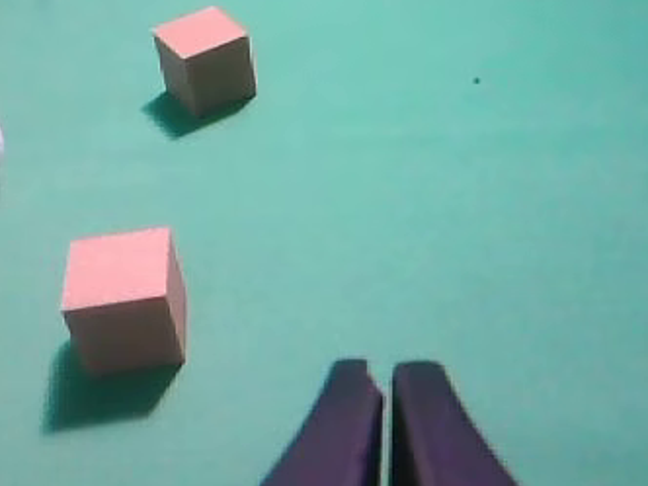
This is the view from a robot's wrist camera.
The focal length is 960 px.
The point at (22, 324) is at a depth of 32.9 centimeters.
For the point at (301, 412) versus the point at (14, 157), the deeper object is the point at (14, 157).
In terms of distance to the camera, between the point at (354, 61) and the point at (350, 207) the larger belongs to the point at (354, 61).
